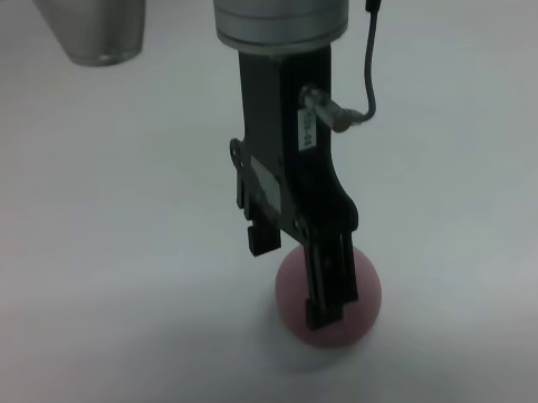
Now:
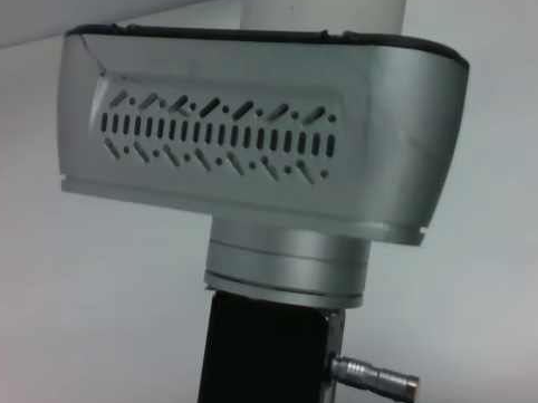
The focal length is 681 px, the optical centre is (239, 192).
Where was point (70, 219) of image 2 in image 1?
[61, 182]
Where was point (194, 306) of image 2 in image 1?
[187, 272]
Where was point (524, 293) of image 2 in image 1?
[520, 262]
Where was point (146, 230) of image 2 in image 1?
[139, 194]
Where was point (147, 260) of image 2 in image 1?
[140, 225]
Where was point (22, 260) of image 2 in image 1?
[13, 224]
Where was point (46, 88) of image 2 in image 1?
[35, 45]
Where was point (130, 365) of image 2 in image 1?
[122, 331]
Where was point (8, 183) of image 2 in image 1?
out of view
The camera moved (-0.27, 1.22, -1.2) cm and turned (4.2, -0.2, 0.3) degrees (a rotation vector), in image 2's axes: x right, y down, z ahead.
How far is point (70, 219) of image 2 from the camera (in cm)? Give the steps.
In image 1: (61, 182)
Lens distortion: small
Without the rotation = (61, 182) rotated by (-4.2, 0.2, -0.3) degrees = (63, 233)
Shift in y = 233 - 219 = 14 px
Pixels from centre = 233 - 192 = 41 px
Depth = (focal length * move down - pixels from centre * move ahead) / shift = (681 * 1.22 - 41 * (-1.2)) / 14 = (830.82 - (-49.2)) / 14 = 880.02 / 14 = 62.9 cm
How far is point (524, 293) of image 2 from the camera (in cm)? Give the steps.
In image 1: (520, 262)
Lens distortion: small
Without the rotation = (520, 262) rotated by (-4.2, 0.2, -0.3) degrees = (526, 312)
Shift in y = 312 - 293 = 19 px
Pixels from centre = 312 - 192 = 120 px
Depth = (focal length * move down - pixels from centre * move ahead) / shift = (681 * 1.22 - 120 * (-1.2)) / 19 = (830.82 - (-144)) / 19 = 974.82 / 19 = 51.3 cm
